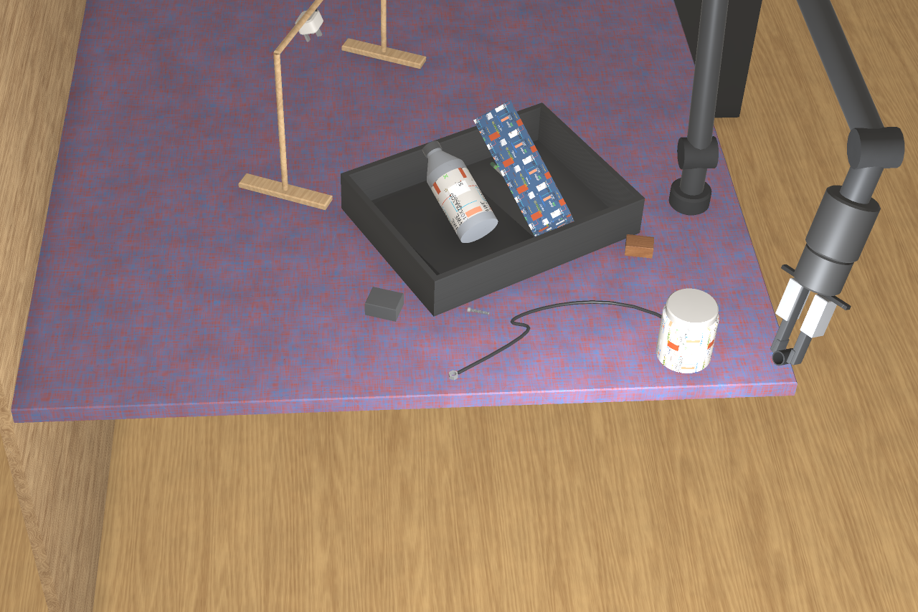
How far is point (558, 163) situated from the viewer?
264.4 centimetres

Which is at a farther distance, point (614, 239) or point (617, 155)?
point (617, 155)

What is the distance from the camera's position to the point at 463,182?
241.5 cm

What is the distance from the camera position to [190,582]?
2.888 meters

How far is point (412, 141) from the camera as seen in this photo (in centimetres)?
268.2

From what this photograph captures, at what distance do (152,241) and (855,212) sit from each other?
44.80 inches

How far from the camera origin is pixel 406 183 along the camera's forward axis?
2.578m

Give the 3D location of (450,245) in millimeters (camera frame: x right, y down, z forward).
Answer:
(-13, -98, 2441)

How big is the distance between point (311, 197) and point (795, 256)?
1502 mm

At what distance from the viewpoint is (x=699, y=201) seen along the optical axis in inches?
99.85

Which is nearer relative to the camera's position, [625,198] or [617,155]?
[625,198]

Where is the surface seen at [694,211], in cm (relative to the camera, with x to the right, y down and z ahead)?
(39.6, -15.9, 254.9)

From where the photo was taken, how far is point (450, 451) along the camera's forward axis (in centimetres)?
314.5

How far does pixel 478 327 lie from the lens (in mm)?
2350

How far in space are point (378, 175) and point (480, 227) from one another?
0.741 ft

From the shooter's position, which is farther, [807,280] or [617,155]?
[617,155]

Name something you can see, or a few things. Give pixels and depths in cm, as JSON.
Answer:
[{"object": "block", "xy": [384, 304], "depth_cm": 234.3}]

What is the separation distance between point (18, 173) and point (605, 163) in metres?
0.944
